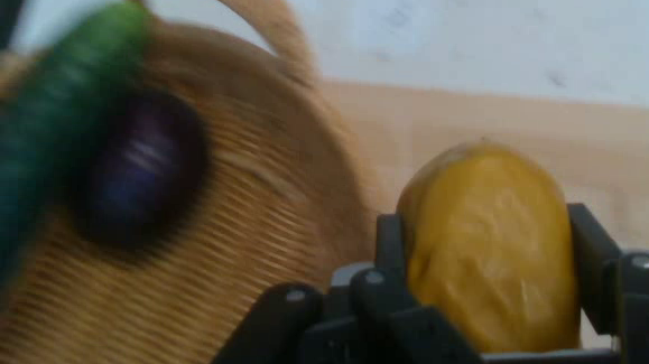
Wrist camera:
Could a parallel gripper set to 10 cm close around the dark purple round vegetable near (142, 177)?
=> yes
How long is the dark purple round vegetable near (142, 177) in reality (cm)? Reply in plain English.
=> 7.8 cm.
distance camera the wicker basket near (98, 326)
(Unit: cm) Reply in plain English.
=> 35.9 cm or so.
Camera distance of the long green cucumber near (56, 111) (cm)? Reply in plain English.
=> 28.8 cm or so.
